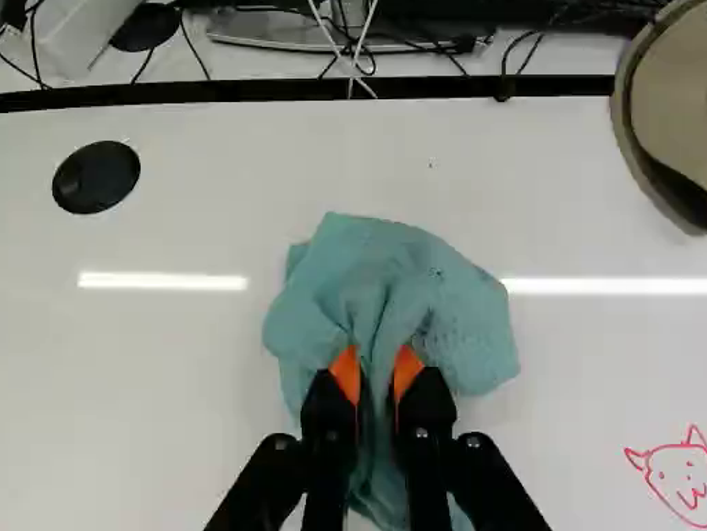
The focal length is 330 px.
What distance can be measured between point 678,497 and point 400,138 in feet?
1.30

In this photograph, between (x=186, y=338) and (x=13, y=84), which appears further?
(x=13, y=84)

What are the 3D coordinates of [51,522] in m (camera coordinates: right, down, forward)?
(-0.229, 0.193, 0.233)

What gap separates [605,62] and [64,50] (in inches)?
23.88

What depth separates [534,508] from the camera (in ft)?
0.29

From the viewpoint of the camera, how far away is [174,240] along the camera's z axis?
32.8cm

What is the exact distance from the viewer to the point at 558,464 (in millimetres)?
227

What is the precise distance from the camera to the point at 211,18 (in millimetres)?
435

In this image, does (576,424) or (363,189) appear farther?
(363,189)

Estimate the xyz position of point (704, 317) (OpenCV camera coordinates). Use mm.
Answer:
(313, 45, 265)

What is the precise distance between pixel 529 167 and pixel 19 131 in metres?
0.56

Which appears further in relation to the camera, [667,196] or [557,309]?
[667,196]

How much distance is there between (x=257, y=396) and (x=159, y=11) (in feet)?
1.61

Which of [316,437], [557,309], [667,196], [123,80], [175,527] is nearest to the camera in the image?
[316,437]

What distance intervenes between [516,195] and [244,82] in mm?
324

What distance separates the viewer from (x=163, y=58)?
0.42 metres

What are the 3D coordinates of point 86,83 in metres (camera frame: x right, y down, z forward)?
(-0.308, -0.208, 0.415)

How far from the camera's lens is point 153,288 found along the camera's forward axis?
0.31 metres

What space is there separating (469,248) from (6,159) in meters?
0.50

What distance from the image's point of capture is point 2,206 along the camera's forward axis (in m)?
0.36

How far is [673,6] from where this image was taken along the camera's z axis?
364mm

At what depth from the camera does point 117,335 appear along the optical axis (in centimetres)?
29.2

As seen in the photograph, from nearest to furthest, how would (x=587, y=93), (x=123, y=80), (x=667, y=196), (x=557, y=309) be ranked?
(x=557, y=309) → (x=667, y=196) → (x=587, y=93) → (x=123, y=80)
